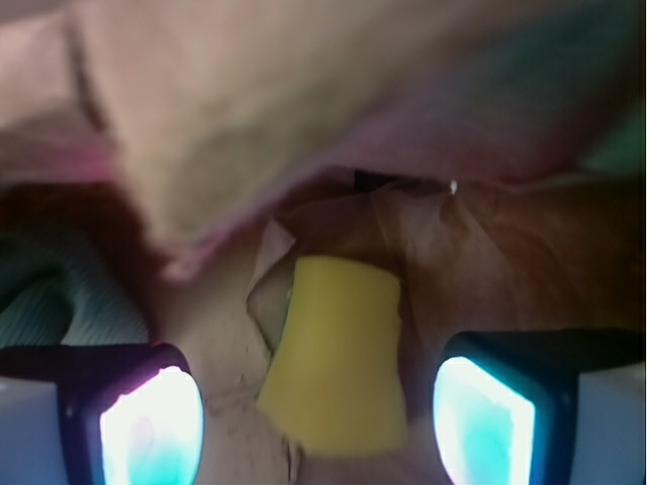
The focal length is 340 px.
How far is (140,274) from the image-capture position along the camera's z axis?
0.419ft

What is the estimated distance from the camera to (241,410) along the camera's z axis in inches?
4.72

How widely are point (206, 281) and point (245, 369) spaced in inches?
1.45

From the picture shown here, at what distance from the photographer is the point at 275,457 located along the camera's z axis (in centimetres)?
11.7

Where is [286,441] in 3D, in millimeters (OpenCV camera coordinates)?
(-8, 70, 118)

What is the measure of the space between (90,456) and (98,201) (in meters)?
0.108

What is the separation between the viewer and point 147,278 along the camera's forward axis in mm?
128

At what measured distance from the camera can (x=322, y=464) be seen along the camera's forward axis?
11.6 centimetres

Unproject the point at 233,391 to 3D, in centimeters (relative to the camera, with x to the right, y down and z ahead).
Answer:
(-2.7, 5.3, 12.1)

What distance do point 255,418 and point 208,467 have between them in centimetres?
2.4

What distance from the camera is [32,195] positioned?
0.119 meters

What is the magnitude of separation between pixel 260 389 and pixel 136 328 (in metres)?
0.052

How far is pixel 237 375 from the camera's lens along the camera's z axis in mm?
123

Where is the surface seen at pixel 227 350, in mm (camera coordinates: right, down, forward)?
(-30, 39, 125)

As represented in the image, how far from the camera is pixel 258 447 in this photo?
0.117 meters

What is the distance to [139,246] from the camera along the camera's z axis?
0.423 feet
